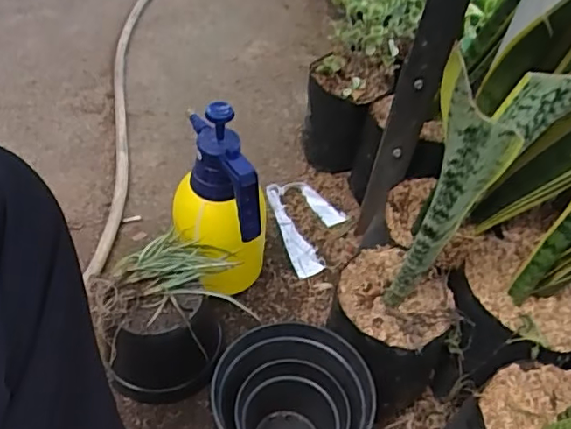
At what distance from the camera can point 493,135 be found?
0.45 meters

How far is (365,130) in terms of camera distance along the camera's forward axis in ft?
3.14

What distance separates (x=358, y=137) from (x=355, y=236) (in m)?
0.18

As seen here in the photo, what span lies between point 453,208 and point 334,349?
0.23 metres

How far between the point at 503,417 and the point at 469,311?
127 mm

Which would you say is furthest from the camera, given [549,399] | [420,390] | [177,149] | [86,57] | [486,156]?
[86,57]

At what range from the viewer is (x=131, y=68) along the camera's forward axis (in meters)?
1.26

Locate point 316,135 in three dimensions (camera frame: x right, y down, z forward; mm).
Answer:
(58, -148, 1063)

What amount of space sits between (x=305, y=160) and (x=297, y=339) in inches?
19.45

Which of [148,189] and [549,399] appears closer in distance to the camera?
[549,399]

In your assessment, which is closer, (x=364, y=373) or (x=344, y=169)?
(x=364, y=373)

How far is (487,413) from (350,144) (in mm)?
548

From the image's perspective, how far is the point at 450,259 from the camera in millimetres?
727

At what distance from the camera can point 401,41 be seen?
103.4 cm

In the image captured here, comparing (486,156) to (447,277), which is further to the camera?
(447,277)

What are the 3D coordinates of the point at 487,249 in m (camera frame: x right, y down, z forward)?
(0.254, 0.044, 0.714)

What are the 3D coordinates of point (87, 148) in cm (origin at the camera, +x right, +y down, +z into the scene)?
(-38.8, -12.8, 108.4)

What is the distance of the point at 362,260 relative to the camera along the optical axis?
714 mm

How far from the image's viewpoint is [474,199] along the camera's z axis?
1.728 feet

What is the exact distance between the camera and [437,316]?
25.72 inches

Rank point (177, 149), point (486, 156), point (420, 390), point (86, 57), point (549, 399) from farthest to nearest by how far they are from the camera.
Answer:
point (86, 57) > point (177, 149) > point (420, 390) > point (549, 399) > point (486, 156)

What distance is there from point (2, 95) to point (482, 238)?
1.01 metres

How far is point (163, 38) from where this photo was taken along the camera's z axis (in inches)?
53.81
